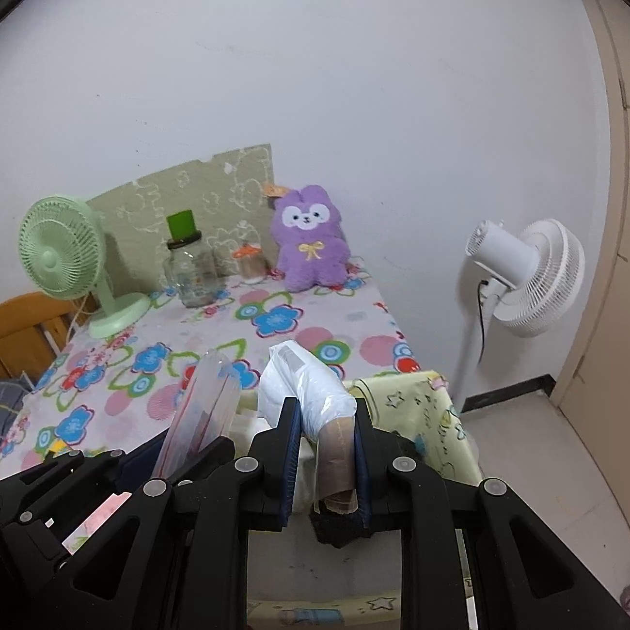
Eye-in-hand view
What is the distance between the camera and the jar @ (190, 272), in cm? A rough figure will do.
roughly 52 centimetres
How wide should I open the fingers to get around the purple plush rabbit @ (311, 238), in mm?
roughly 130 millimetres
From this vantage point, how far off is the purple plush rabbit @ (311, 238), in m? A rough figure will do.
roughly 0.53 metres
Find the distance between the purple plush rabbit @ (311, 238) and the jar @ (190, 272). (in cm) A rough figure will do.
roughly 24 centimetres
